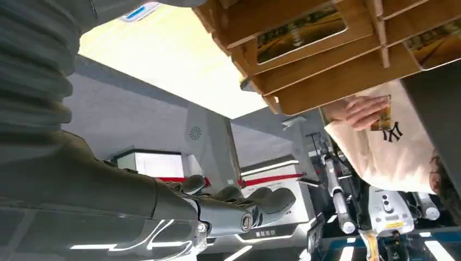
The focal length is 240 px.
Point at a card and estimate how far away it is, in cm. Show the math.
Location: (322, 24)
Edge pixels: (257, 49), (340, 16)
Size in pixels = sqrt((340 - 257)^2 + (49 - 16)^2) = 89 px
True size ≈ 5.3 cm
Depth = focal length * true size / size in pixels = 240 * 5.3 / 89 = 14.3 cm
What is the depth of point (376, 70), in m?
0.199
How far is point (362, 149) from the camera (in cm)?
81.5
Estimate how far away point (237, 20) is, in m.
0.182
